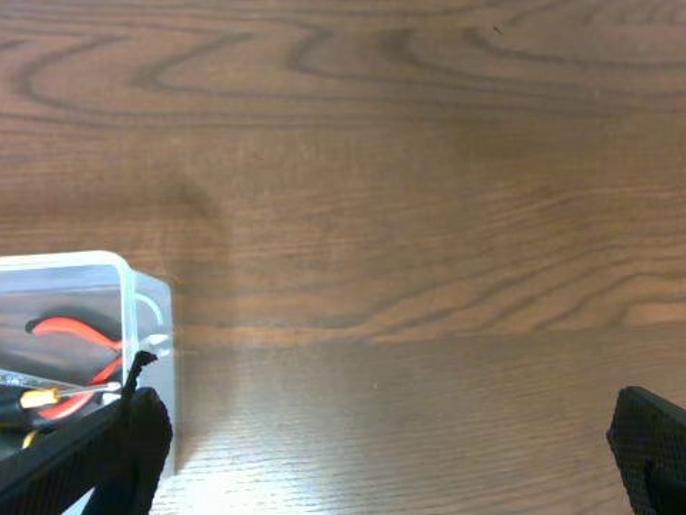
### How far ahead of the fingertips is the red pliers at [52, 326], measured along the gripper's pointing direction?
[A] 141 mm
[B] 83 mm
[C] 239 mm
[C]

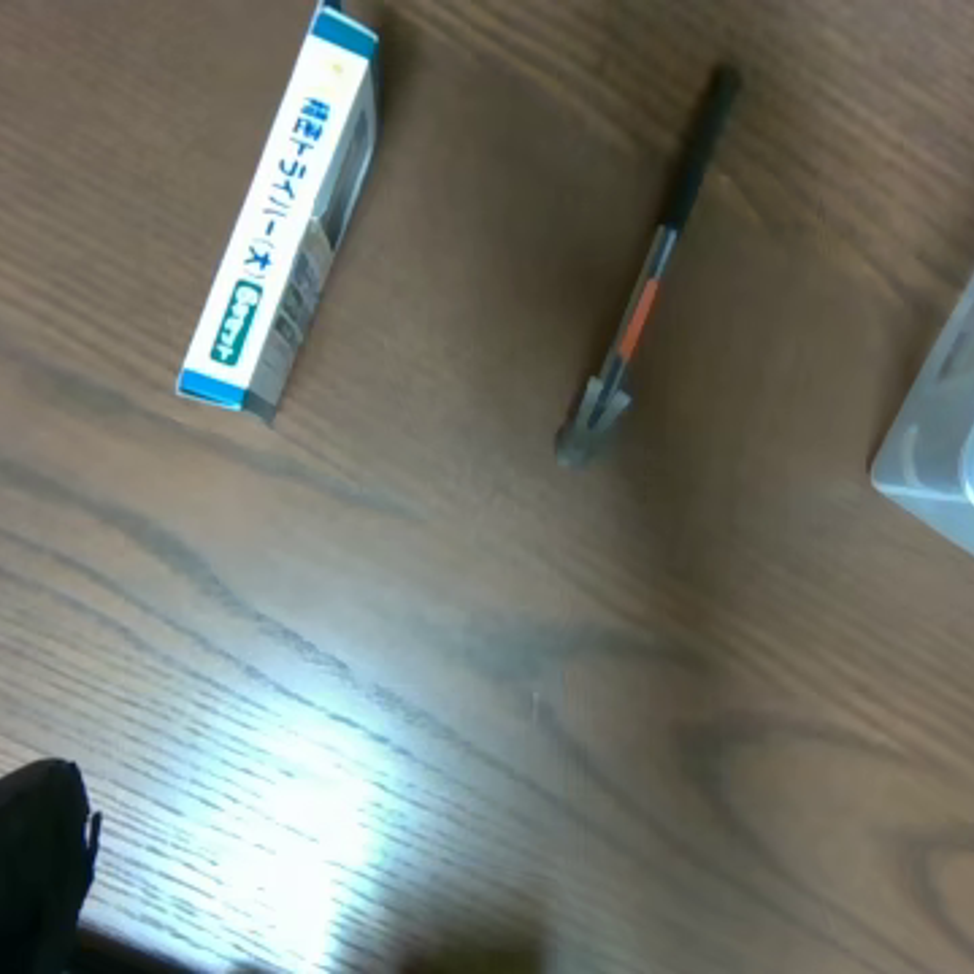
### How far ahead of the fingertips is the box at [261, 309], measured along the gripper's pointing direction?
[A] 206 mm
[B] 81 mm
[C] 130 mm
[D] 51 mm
[A]

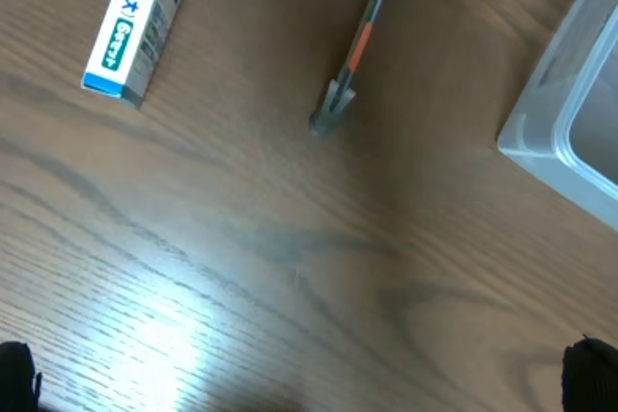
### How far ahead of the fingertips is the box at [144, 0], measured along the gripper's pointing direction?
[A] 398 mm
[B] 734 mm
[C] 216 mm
[C]

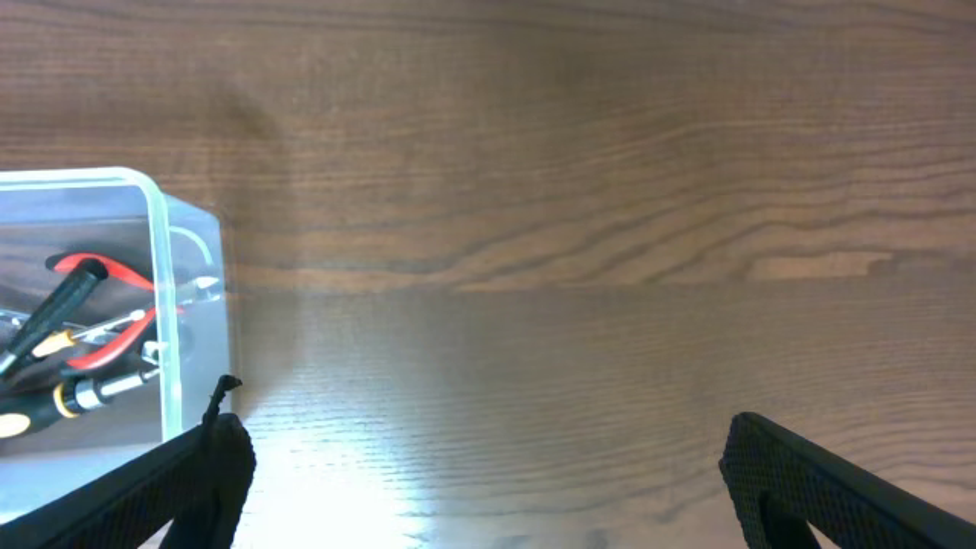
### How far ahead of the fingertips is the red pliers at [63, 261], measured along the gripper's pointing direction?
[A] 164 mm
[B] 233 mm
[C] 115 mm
[B]

